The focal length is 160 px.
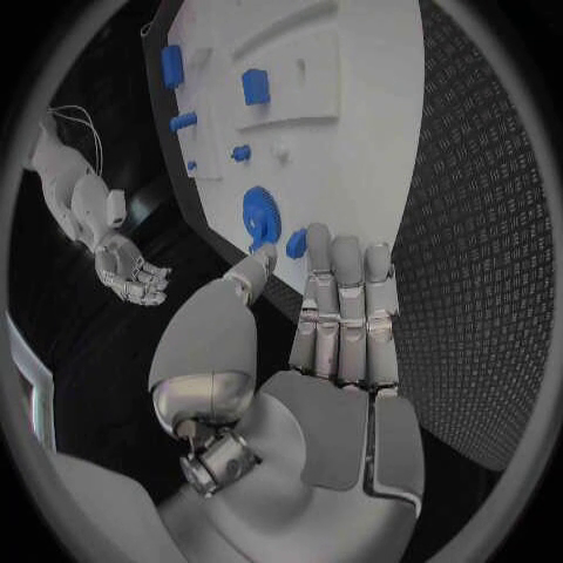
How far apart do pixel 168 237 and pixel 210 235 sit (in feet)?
3.450

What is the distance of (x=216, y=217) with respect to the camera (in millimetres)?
303

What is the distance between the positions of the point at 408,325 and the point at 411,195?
97mm

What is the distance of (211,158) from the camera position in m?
0.191

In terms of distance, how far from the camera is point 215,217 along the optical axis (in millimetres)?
308

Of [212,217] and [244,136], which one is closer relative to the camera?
[244,136]

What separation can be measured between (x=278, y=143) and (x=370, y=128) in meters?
0.074

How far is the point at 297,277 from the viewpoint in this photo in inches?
7.99

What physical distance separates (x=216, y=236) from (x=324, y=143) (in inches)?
12.99

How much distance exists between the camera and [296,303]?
0.815ft

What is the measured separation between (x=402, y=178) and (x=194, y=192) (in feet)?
1.396

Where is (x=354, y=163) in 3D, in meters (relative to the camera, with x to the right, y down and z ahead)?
(0.048, -0.064, 0.092)

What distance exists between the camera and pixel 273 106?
98 mm

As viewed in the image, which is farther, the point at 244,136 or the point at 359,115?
the point at 244,136

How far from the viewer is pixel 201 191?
0.301 metres

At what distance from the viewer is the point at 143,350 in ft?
1.779

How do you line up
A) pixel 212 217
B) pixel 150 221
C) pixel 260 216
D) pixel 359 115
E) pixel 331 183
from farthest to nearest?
1. pixel 150 221
2. pixel 212 217
3. pixel 260 216
4. pixel 331 183
5. pixel 359 115

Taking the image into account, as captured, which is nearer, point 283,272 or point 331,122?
point 331,122

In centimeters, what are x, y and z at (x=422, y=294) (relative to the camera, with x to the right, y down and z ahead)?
(11.3, 0.9, 10.2)

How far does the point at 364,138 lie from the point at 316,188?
2.02 inches

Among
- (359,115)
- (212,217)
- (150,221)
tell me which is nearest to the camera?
(359,115)

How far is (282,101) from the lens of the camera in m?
0.092

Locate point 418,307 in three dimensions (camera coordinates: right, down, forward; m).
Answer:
(0.116, 0.018, 0.110)
